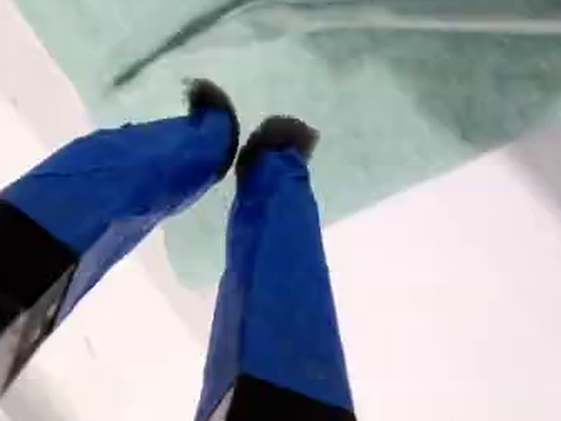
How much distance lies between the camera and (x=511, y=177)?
0.231 metres

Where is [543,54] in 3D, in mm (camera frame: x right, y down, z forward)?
(66, -39, 210)

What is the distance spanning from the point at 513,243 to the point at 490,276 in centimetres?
1.5

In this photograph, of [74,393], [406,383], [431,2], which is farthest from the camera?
[74,393]

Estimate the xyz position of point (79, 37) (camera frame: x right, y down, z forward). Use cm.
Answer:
(-7.3, -6.3, 29.6)

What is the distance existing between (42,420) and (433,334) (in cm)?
25.1

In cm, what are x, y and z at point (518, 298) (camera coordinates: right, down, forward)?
(7.1, 2.6, 24.8)

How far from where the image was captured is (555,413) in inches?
10.23

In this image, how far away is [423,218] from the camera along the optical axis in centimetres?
25.3

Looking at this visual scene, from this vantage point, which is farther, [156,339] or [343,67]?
[156,339]

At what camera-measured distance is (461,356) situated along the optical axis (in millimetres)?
270

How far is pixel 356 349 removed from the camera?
0.292 metres

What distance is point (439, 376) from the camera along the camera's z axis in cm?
27.8

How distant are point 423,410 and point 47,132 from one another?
182mm

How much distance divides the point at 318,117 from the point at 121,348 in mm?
169

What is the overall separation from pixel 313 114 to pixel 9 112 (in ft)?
0.498

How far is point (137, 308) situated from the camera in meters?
0.347

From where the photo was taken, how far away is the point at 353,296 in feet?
0.923

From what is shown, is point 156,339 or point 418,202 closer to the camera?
point 418,202

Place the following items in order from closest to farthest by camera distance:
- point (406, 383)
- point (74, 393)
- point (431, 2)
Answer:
1. point (431, 2)
2. point (406, 383)
3. point (74, 393)

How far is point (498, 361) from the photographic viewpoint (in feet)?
0.862
